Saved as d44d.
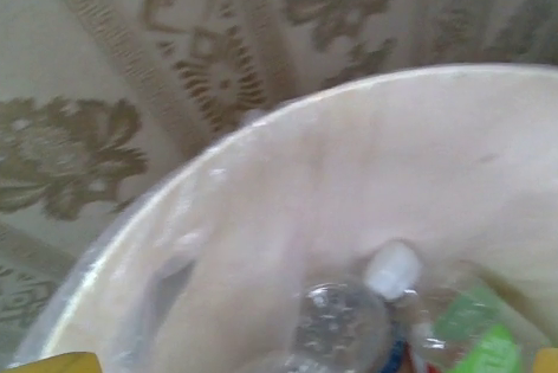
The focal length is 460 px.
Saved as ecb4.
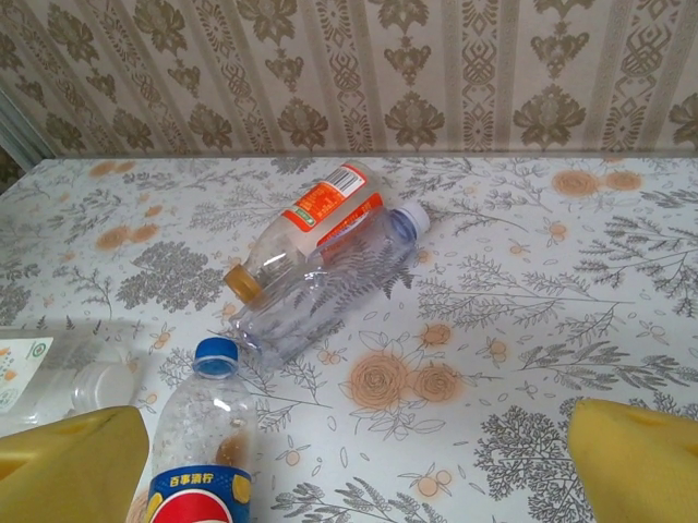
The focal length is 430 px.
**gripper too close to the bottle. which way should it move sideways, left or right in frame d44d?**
left

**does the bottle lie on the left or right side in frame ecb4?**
left

